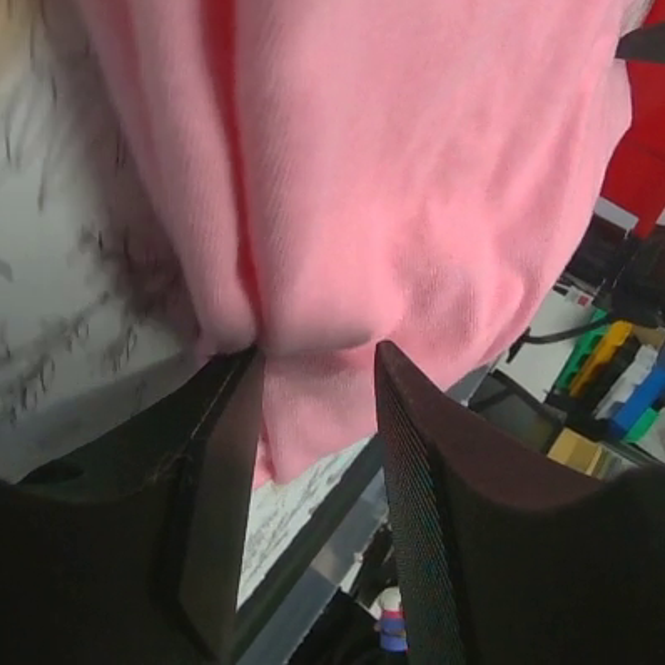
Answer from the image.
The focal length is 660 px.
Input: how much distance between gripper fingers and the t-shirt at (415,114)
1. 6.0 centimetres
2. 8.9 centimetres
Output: 1
